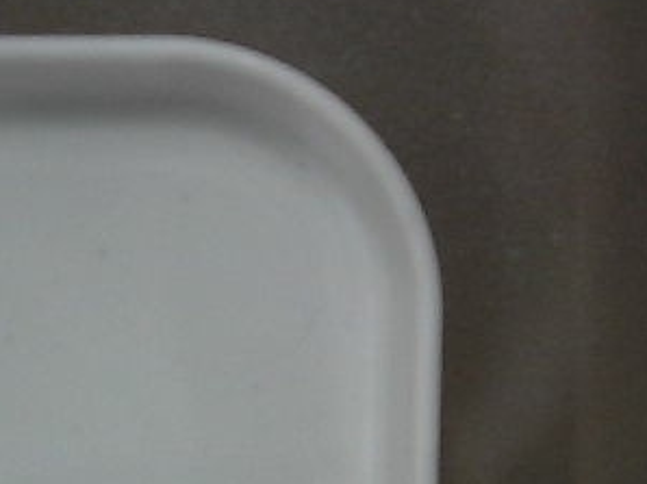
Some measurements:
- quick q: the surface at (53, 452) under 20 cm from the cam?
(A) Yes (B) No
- (A) Yes
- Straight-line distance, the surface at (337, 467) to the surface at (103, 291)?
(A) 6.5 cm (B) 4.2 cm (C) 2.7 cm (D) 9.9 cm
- (B) 4.2 cm
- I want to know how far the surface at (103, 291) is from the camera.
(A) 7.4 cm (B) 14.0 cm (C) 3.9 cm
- (B) 14.0 cm
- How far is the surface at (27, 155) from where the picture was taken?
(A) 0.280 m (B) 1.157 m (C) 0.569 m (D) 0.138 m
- (D) 0.138 m
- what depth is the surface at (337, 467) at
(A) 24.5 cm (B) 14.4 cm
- (B) 14.4 cm
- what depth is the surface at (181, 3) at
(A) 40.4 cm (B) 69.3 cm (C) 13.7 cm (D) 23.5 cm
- (C) 13.7 cm
